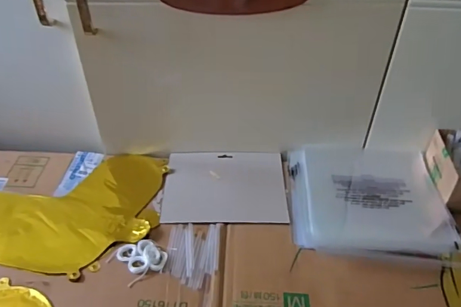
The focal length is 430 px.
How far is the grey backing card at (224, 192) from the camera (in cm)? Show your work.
Edges: (162, 191), (286, 192)
Real size ≈ 20.1 cm
Apparent size = √((286 - 162)² + (192 - 191)²) = 124 px
Distance from the camera = focal length · real size / apparent size = 430 · 20.1 / 124 = 69.7 cm
